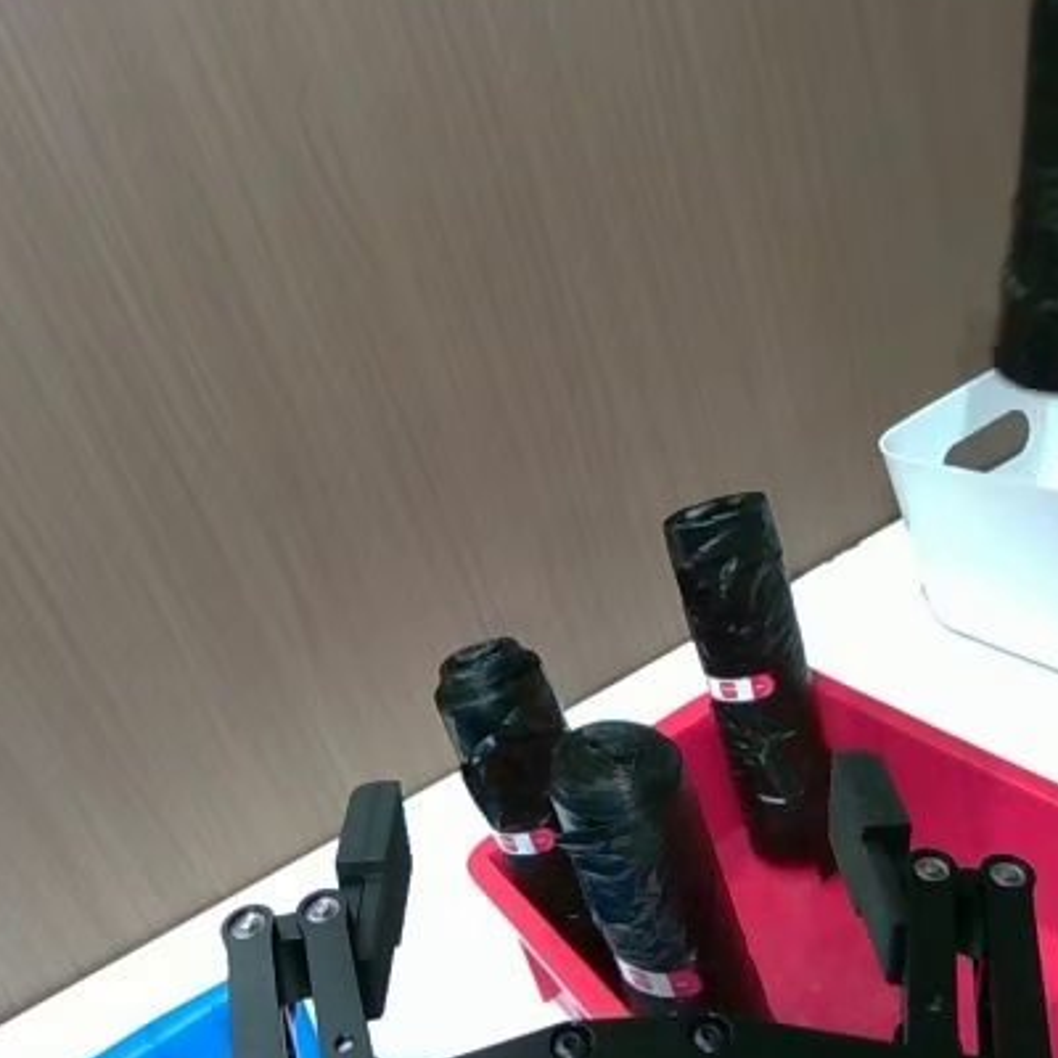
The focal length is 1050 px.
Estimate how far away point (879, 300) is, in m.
0.697
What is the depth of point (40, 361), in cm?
48.1
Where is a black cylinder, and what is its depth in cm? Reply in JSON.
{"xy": [633, 831], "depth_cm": 29.2}
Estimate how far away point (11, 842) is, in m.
0.513
